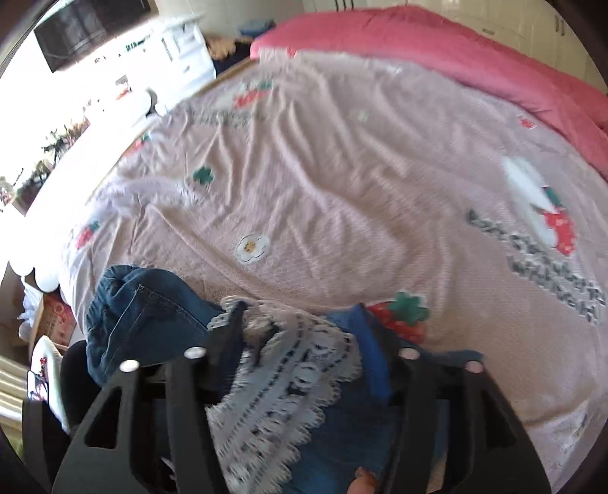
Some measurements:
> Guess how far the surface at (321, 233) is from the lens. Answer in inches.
about 8.8 inches
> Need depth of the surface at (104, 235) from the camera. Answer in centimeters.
about 29.3 centimeters
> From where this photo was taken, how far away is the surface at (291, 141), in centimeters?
about 29.6 centimeters
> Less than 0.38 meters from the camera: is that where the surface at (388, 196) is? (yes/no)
yes
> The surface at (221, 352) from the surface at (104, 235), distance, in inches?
about 15.1 inches
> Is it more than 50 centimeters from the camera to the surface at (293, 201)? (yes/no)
no
